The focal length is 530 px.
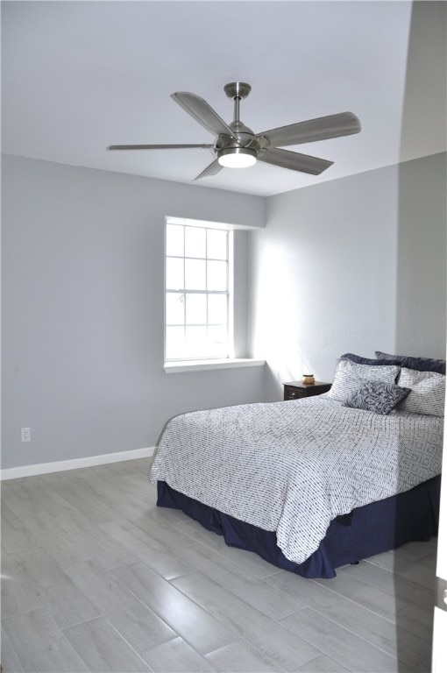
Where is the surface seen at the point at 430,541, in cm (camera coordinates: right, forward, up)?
(131, 337, -129)

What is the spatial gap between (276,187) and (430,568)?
391 cm

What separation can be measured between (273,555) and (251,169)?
3305 millimetres

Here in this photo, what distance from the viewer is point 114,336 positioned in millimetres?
5043

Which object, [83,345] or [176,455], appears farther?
[83,345]

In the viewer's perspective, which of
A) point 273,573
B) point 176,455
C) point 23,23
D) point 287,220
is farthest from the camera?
point 287,220

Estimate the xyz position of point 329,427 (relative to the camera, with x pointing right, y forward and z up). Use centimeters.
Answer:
(71, 357, -61)

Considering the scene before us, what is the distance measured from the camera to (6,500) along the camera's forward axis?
399 centimetres

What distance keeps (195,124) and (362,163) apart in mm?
1702

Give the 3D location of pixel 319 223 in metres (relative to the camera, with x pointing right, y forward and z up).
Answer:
(0.97, 5.41, 1.14)

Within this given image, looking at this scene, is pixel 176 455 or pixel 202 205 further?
pixel 202 205

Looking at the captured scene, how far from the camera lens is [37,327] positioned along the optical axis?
4.61 meters

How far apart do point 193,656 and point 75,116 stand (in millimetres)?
3229

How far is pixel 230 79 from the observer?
2959 millimetres

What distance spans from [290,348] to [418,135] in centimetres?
260

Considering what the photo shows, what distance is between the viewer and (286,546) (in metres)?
2.72

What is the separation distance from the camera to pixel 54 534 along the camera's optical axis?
340 cm

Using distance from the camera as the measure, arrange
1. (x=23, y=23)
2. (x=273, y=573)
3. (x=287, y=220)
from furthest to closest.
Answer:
(x=287, y=220) > (x=273, y=573) > (x=23, y=23)

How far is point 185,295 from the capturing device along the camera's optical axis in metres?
5.88

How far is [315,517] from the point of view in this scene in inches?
107

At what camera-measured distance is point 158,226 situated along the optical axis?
208 inches

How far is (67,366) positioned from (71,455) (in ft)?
2.64

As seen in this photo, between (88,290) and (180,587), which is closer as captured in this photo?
(180,587)
